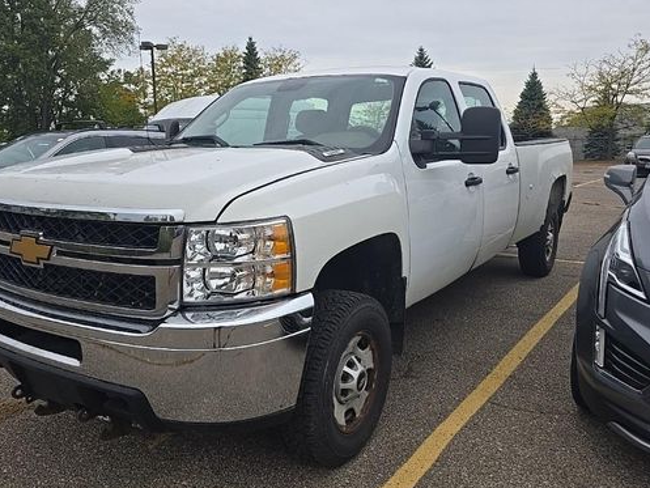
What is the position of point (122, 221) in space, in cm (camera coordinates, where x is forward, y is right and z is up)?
(205, -72, 8)

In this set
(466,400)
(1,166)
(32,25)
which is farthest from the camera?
(32,25)

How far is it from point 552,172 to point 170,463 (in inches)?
181

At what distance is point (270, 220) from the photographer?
6.94ft

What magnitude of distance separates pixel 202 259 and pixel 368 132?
4.88 feet

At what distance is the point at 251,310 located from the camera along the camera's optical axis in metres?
2.07

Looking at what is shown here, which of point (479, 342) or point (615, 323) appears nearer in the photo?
point (615, 323)

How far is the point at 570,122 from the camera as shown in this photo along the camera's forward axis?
38566 millimetres

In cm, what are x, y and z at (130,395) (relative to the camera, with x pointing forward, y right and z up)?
(205, -69, -54)

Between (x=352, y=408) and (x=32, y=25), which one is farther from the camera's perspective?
(x=32, y=25)

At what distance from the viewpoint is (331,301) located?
2544 mm

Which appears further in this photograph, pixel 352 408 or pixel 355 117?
pixel 355 117

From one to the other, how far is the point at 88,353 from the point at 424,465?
1.56 m

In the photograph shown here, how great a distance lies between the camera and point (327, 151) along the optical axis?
113 inches

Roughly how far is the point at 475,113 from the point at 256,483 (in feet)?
7.07

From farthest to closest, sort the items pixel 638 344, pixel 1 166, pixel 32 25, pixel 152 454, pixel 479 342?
pixel 32 25, pixel 1 166, pixel 479 342, pixel 152 454, pixel 638 344

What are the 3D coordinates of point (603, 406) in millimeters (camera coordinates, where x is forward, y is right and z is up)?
(2555, 1202, -700)

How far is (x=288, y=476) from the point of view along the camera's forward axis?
8.43ft

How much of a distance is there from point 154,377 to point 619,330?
1859 mm

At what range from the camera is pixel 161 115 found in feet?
42.6

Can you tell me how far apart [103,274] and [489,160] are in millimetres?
2083

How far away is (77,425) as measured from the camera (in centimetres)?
302

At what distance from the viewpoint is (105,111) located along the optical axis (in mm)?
37918
